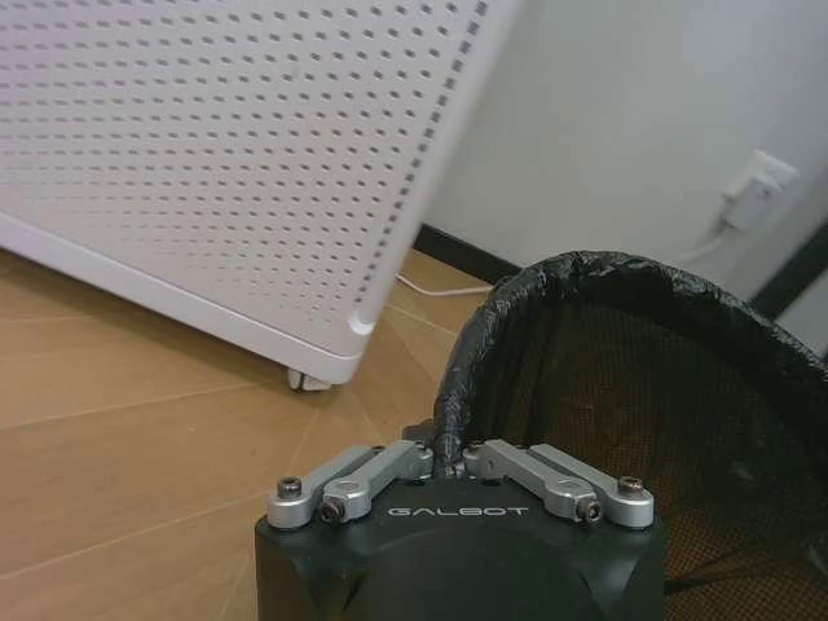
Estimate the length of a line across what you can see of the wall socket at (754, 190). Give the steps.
Actual size ≈ 8.3 cm
Edge pixels: (736, 176), (774, 205)
Apparent size = sqrt((774 - 736)^2 + (205 - 176)^2) = 48 px
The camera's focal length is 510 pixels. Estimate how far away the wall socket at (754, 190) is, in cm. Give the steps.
Distance = focal length * actual size / apparent size = 510 * 8.3 / 48 = 88.2 cm
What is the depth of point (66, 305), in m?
0.571
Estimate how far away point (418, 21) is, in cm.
40.1
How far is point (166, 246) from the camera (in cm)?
53.6
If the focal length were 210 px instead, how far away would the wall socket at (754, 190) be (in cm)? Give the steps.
Distance = focal length * actual size / apparent size = 210 * 8.3 / 48 = 36.3 cm
